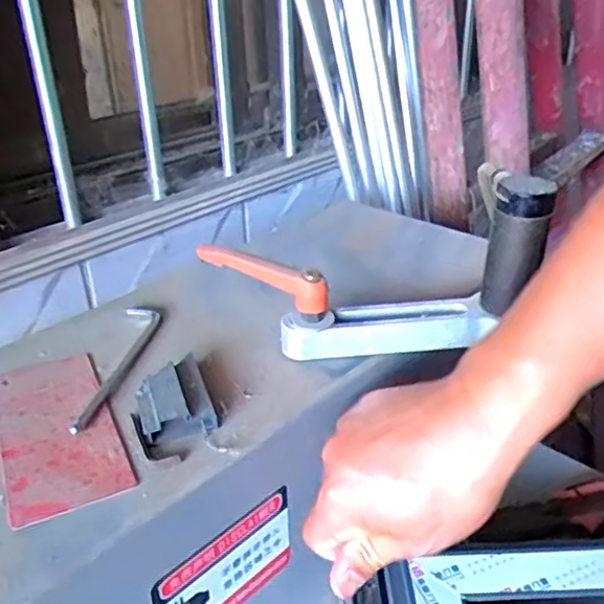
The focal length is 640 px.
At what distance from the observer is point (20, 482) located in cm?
35.0

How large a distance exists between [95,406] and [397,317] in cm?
21.1

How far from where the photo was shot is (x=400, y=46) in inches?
37.79

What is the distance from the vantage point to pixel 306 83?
1130mm

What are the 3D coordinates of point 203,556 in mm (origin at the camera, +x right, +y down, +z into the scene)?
(-58, 149, 374)

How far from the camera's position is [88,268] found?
794 millimetres

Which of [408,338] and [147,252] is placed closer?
[408,338]

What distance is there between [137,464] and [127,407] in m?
0.050

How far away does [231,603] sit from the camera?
409 millimetres

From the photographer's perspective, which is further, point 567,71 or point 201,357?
point 567,71

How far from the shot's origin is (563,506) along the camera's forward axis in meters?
0.577

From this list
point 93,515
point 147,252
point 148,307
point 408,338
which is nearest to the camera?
point 93,515

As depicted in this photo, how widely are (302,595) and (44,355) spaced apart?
266 millimetres

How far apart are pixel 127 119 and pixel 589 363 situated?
2.887ft

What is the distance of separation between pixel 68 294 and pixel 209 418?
475 millimetres

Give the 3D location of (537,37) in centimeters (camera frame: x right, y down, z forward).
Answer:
(40.5, -45.6, 111.6)

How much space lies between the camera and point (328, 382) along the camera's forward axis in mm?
423

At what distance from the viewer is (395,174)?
99.4cm

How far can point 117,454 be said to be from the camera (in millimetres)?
366

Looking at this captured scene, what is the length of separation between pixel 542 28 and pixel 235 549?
3.448 ft

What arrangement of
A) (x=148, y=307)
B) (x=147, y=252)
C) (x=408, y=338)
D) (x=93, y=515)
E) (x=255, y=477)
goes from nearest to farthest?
(x=93, y=515) → (x=255, y=477) → (x=408, y=338) → (x=148, y=307) → (x=147, y=252)

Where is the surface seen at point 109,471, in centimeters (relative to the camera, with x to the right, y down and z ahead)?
(-10.7, 9.4, 35.5)

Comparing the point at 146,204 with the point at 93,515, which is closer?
the point at 93,515
